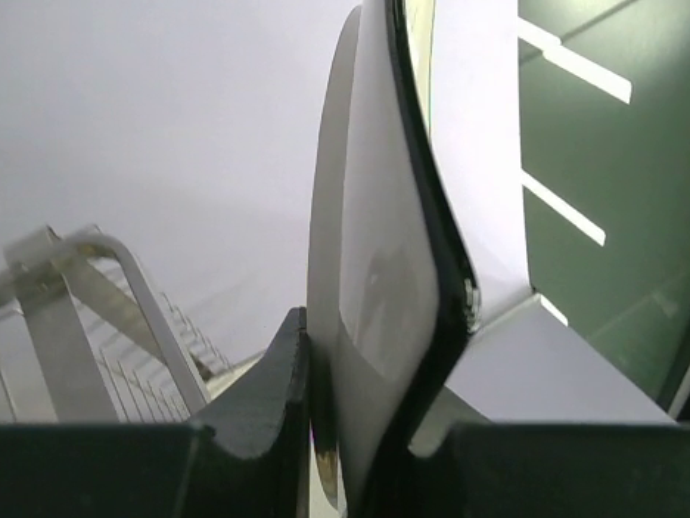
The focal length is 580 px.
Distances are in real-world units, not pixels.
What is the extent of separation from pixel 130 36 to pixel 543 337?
0.91 meters

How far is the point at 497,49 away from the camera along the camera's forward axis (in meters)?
0.74

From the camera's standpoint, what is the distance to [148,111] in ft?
1.82

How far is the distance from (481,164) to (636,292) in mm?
1294

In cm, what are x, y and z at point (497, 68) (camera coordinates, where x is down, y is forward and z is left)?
(-25.6, 76.3, -20.5)

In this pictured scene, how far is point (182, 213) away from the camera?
65.0 cm

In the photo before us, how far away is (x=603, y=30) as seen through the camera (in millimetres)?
1038

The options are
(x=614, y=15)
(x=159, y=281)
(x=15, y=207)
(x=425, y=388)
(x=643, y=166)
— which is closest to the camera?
(x=425, y=388)

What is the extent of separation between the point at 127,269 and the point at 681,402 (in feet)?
10.66

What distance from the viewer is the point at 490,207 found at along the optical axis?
3.110 ft

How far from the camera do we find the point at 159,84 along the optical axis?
21.44 inches

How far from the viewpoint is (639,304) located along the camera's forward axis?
1.95m

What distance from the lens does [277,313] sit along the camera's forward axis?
835 mm

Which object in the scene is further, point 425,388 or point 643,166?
point 643,166

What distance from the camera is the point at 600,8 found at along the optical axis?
1.00 metres

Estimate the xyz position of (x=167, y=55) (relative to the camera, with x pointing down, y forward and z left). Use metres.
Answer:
(-0.189, 0.532, 0.165)

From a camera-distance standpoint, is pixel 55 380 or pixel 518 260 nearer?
pixel 55 380

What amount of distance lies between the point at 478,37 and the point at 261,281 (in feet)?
1.38

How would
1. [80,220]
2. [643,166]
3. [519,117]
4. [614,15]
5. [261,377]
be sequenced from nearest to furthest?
[261,377] → [80,220] → [519,117] → [614,15] → [643,166]

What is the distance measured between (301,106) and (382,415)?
1.948 ft

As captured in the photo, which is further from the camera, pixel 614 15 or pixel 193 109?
pixel 614 15

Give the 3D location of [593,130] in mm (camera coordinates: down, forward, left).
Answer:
(-277, 1224, -537)

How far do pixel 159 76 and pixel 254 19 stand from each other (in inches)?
4.13
